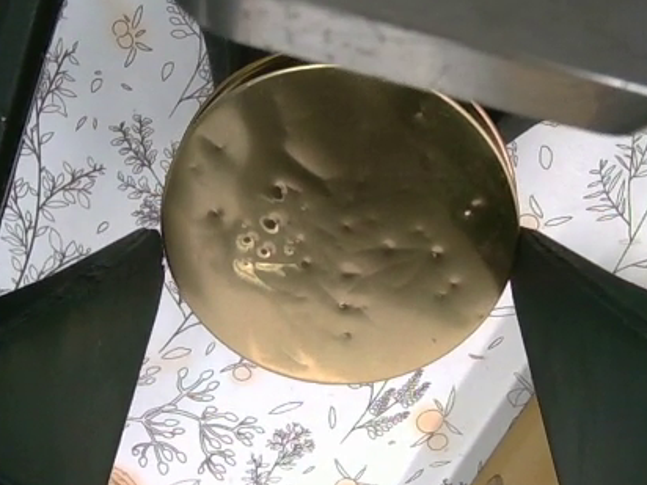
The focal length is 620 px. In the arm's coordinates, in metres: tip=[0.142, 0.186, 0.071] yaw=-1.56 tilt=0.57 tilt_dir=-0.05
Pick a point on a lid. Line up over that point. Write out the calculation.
Lid: at (341, 220)
Spot straight below the gripper: (335, 243)
Offset right in the image ≈ 0.001 m
Offset up in the image ≈ 0.009 m
Image right, in the arm's axes = (cos(yaw), sin(yaw)) = (cos(-1.56), sin(-1.56)) = (0.011, -1.000)
Image up, in the arm's axes = (-sin(yaw), cos(yaw)) = (1.000, 0.011)
Move = offset right · image right + offset up · image up = 0.001 · (0.011, -1.000) + 0.009 · (1.000, 0.011) = (0.009, -0.001) m
New position = tip + move = (0.142, 0.186) + (0.009, -0.001) = (0.151, 0.185) m
Length of the move = √(0.009² + (-0.001)²) = 0.009 m
Already lined up (within 0.02 m)? 0.009 < 0.02, so yes
